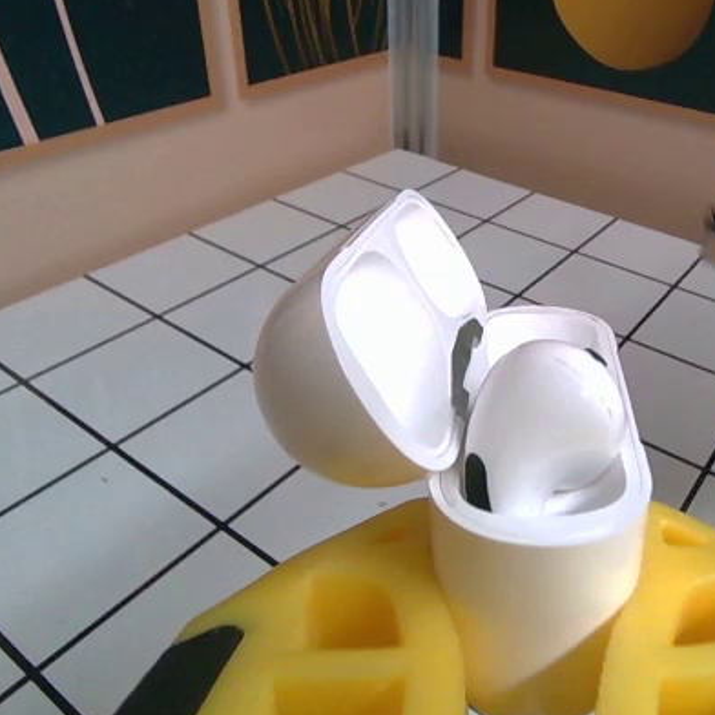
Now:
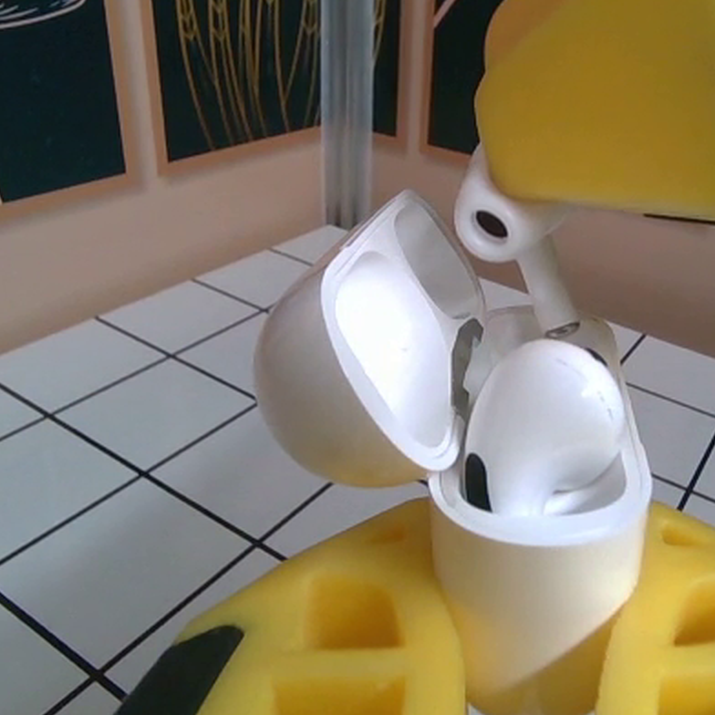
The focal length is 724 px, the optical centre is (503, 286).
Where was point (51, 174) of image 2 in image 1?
[146, 95]
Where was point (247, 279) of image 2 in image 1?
[323, 199]
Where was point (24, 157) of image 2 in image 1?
[122, 80]
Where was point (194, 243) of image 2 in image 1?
[273, 164]
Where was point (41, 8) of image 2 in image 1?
out of view
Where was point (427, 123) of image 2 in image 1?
[492, 45]
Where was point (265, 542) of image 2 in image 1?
hidden
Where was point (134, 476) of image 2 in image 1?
[236, 369]
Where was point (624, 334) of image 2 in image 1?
[688, 248]
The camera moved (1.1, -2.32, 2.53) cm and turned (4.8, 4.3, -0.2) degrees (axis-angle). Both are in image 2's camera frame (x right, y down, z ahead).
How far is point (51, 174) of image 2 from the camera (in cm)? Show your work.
In image 1: (146, 95)
Lens distortion: small
Corrected for the turn = (146, 95) rotated by (-4.8, -4.3, 0.2) degrees = (84, 151)
Parallax in x = 84 − 51 = 33 px
Pixels from centre = 84 − 503 = -419 px
Depth = (focal length × move right − pixels from centre × move ahead) / parallax = (724 × 1.1 − (-419) × 2.53) / 33 = (796.4 − (-1060.07)) / 33 = 1856.47 / 33 = 56.3 cm
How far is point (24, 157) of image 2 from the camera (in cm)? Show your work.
In image 1: (122, 80)
Lens distortion: small
Corrected for the turn = (122, 80) rotated by (-4.8, -4.3, 0.2) degrees = (59, 135)
Parallax in x = 59 − 24 = 35 px
Pixels from centre = 59 − 503 = -444 px
Depth = (focal length × move right − pixels from centre × move ahead) / parallax = (724 × 1.1 − (-444) × 2.53) / 35 = (796.4 − (-1123.32)) / 35 = 1919.72 / 35 = 54.8 cm
